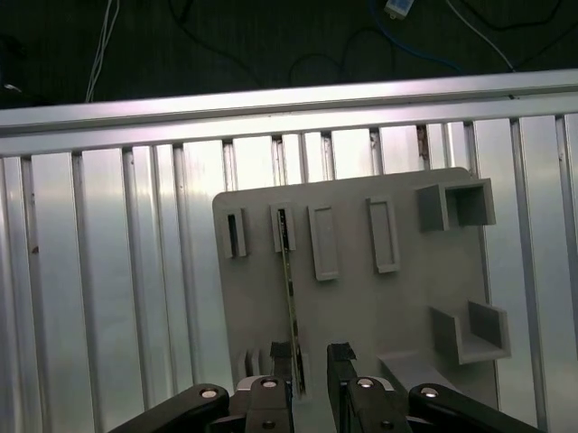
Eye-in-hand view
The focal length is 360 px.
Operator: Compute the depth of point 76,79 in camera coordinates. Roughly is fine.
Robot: Point 76,79 sits about 109 cm away.
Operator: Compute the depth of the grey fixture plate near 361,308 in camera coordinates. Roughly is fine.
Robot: The grey fixture plate near 361,308 sits about 28 cm away.
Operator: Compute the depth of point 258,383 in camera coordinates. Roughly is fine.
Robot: Point 258,383 sits about 12 cm away.
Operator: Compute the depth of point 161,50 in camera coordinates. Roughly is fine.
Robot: Point 161,50 sits about 110 cm away.
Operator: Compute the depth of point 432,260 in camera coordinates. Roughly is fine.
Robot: Point 432,260 sits about 28 cm away.
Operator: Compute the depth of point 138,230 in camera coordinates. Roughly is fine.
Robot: Point 138,230 sits about 28 cm away.
